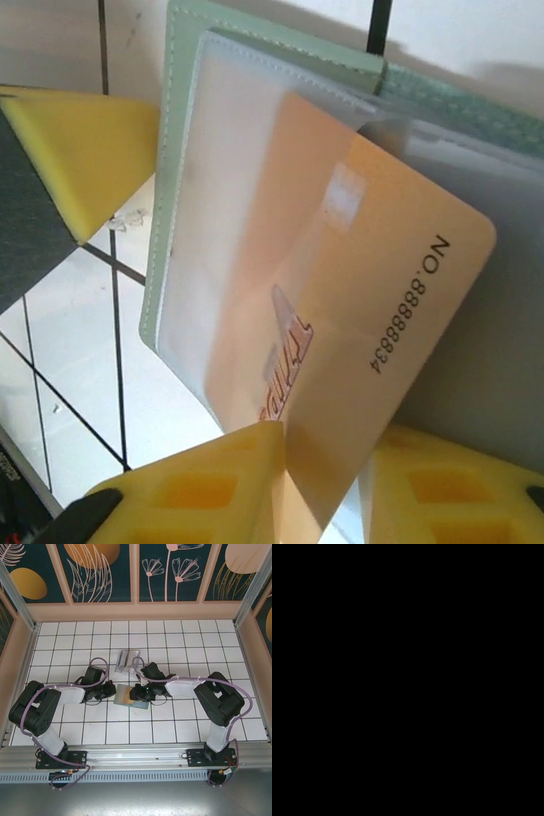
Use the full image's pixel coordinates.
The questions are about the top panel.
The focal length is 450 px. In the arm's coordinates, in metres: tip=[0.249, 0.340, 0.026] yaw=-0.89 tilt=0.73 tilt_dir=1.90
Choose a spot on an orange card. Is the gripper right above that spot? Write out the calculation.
Orange card: at (380, 295)
Going straight down, the gripper lands at: (321, 442)
Error right in the picture: about 0.018 m
Error up in the picture: about 0.037 m
Picture right, in the arm's axes = (cos(yaw), sin(yaw)) = (cos(-0.89), sin(-0.89)) = (0.629, -0.777)
Picture up, in the arm's axes = (-sin(yaw), cos(yaw)) = (0.777, 0.629)
Move = error right * picture right + error up * picture up = 0.018 * (0.629, -0.777) + 0.037 * (0.777, 0.629) = (0.040, 0.009) m
New position = tip + move = (0.249, 0.340) + (0.040, 0.009) = (0.289, 0.349) m
Distance to move = sqrt(0.040^2 + 0.009^2) = 0.041 m
Lined up (within 0.02 m)? 0.041 >= 0.02, so no
